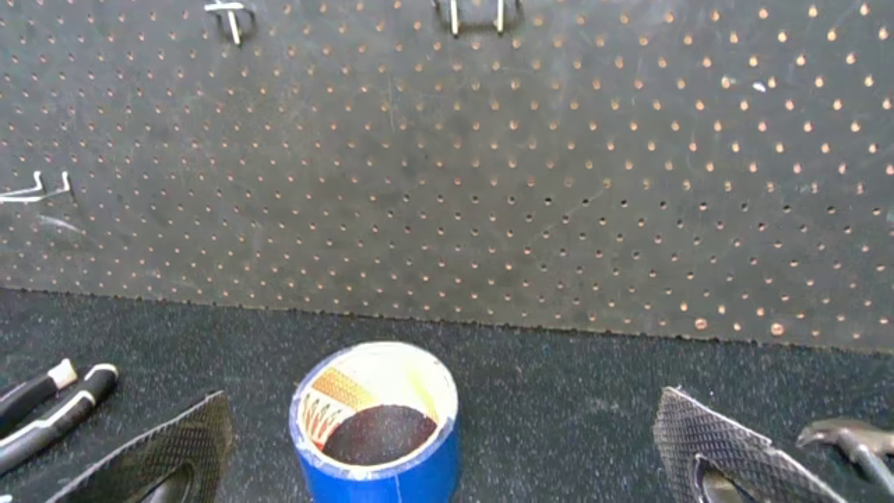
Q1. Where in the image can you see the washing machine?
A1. I don't see a washing machine.

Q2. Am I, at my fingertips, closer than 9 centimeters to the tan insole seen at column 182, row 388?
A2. I'd need a view that shows the tan insole, and this one doesn't.

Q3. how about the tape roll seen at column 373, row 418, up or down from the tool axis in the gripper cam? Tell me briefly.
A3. Looks like down.

